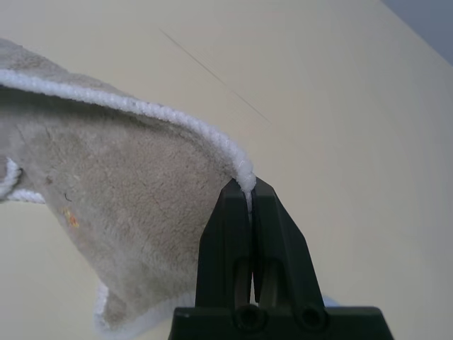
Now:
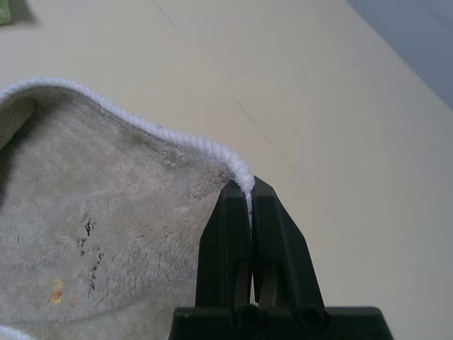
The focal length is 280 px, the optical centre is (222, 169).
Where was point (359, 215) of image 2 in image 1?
[317, 137]
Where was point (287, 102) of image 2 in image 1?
[222, 28]
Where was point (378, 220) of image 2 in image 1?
[335, 138]
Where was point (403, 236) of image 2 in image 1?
[361, 149]
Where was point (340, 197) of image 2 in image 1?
[296, 122]
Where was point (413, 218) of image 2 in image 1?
[367, 130]
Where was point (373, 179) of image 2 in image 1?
[325, 98]
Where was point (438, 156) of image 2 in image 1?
[381, 64]
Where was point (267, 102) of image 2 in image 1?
[199, 31]
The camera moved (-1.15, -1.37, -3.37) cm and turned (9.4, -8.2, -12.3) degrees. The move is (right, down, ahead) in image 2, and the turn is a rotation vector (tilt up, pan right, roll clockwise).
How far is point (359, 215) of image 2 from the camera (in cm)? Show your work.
In image 1: (317, 137)
Lens distortion: small
Corrected for the turn = (317, 137) rotated by (-9.4, 8.2, 12.3) degrees = (364, 209)
Disparity in y = 209 - 215 = -6 px, too small to triangulate
Estimated depth ~ 39.6 cm
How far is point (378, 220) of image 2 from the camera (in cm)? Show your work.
In image 1: (335, 138)
Lens distortion: small
Corrected for the turn = (335, 138) rotated by (-9.4, 8.2, 12.3) degrees = (384, 214)
Disparity in x = 384 - 378 = 6 px, too small to triangulate
Estimated depth ~ 40.6 cm
